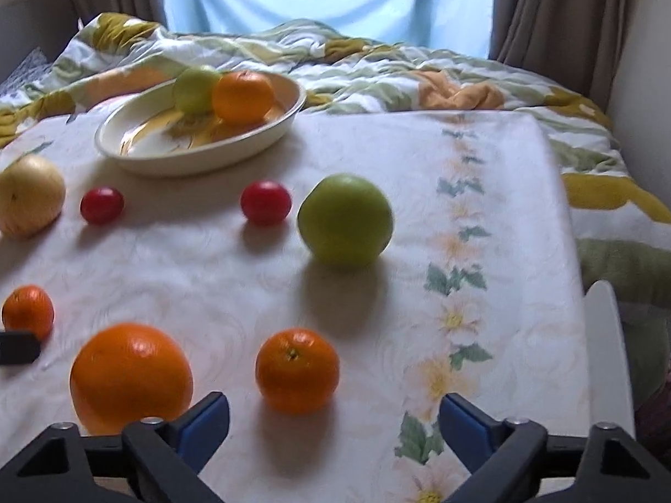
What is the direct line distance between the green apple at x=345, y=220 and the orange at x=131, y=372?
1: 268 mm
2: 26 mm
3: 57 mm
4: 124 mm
4
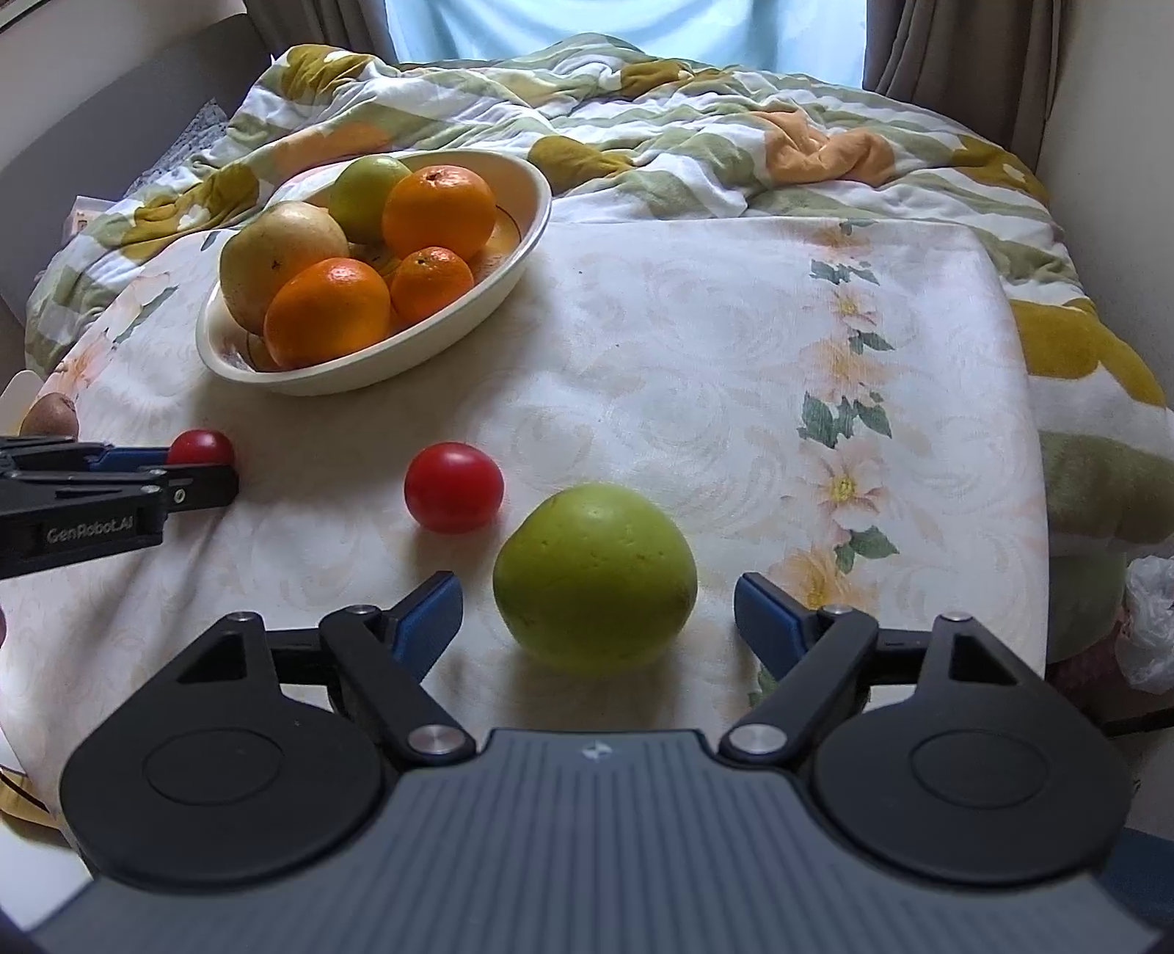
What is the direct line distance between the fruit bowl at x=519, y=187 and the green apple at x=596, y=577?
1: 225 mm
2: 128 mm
1
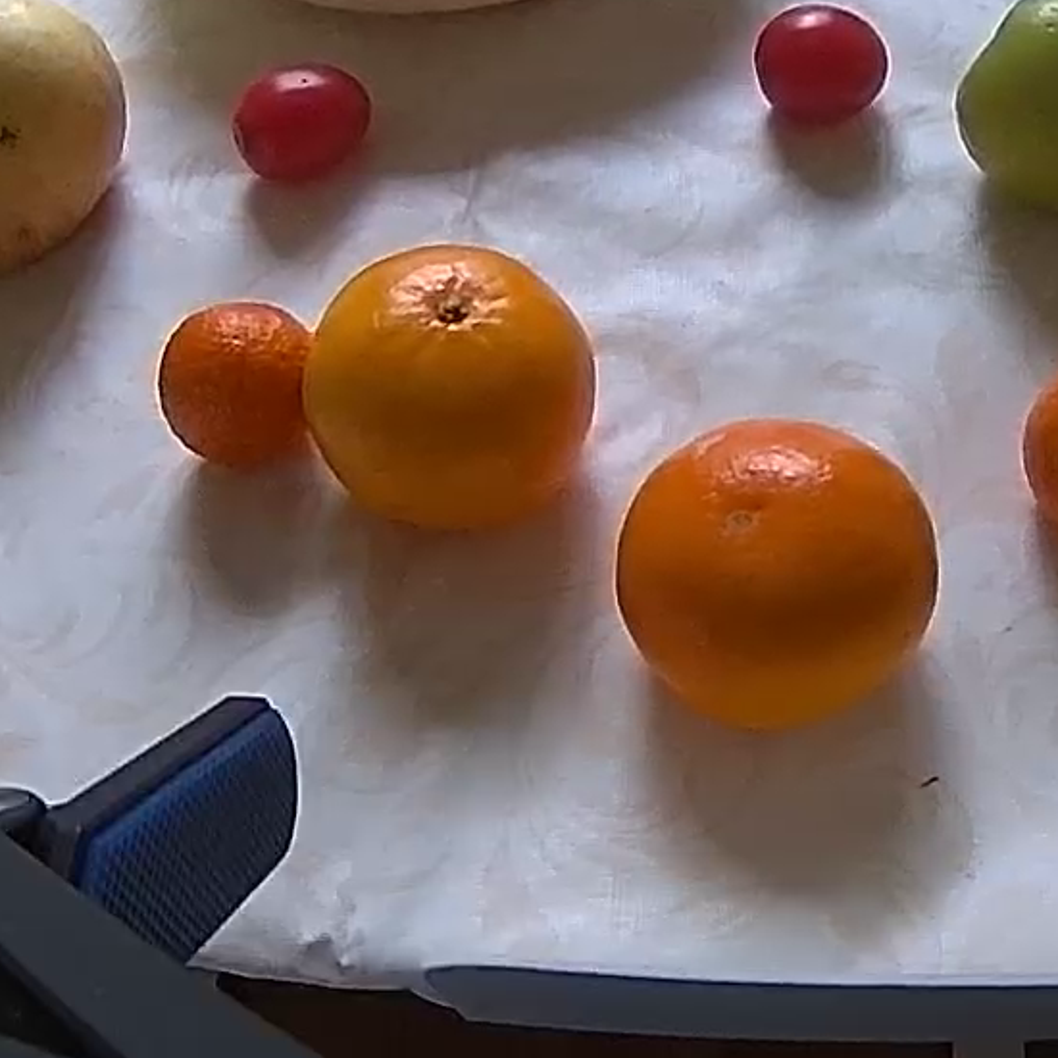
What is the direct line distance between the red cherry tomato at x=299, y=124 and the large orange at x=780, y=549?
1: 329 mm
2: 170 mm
2
